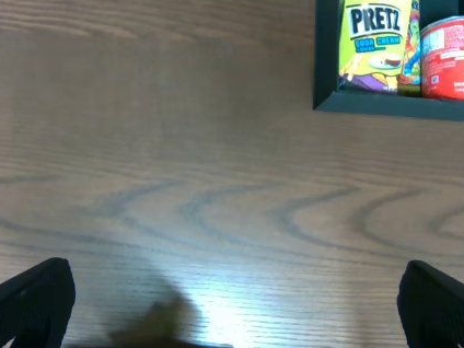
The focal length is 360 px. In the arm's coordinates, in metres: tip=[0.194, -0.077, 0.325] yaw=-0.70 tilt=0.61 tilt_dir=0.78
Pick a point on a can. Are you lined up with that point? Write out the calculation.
Can: at (453, 37)
Going straight down, the gripper lands at: (214, 222)
Gap right in the image ≈ 0.267 m
Gap up in the image ≈ 0.213 m
Image right, in the arm's axes = (cos(yaw), sin(yaw)) = (cos(-0.70), sin(-0.70)) = (0.765, -0.644)
Image up, in the arm's axes = (-sin(yaw), cos(yaw)) = (0.644, 0.765)
Move = gap right * image right + gap up * image up = 0.267 * (0.765, -0.644) + 0.213 * (0.644, 0.765) = (0.341, -0.009) m
Target = tip + move = (0.194, -0.077) + (0.341, -0.009) = (0.535, -0.086) m
Distance to move = sqrt(0.341^2 + (-0.009)^2) = 0.341 m
Lined up (within 0.02 m)? 0.341 >= 0.02, so no
